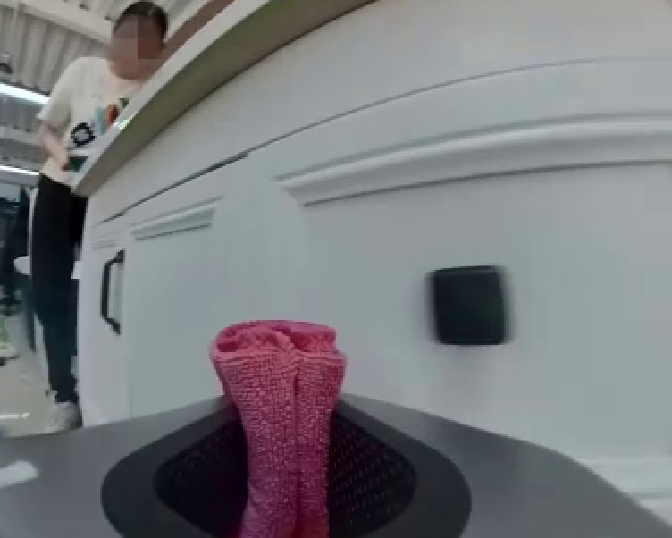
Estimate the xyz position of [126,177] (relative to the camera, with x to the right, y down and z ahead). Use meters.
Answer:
(-0.345, -0.154, 0.355)

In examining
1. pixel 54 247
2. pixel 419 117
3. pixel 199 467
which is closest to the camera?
pixel 199 467

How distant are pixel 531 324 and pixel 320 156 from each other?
13.9 centimetres

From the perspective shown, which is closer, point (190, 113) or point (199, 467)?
point (199, 467)

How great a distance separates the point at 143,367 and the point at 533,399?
0.368 m

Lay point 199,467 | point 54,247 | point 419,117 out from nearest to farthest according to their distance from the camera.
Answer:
point 199,467
point 419,117
point 54,247

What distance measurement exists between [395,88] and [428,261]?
98 mm

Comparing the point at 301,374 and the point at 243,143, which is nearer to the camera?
the point at 301,374

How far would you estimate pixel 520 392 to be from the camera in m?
0.103

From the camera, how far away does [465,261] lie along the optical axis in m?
0.119

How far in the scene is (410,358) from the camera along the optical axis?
0.128 meters

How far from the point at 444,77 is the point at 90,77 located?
104.5 cm

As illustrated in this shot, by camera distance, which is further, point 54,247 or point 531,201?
point 54,247

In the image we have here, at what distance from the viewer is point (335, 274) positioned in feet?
0.494

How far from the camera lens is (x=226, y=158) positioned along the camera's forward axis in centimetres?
20.8

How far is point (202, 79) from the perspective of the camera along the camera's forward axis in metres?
0.213

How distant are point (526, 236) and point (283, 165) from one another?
14.4 cm

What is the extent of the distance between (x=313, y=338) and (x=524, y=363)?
0.300ft

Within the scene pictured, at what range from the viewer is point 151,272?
10.73 inches

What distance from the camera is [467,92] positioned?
115 millimetres

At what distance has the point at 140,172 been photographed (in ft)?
1.043

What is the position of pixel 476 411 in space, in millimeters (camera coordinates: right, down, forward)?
(66, 65, 111)

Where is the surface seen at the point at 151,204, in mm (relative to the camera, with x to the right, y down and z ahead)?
(-228, -81, 283)
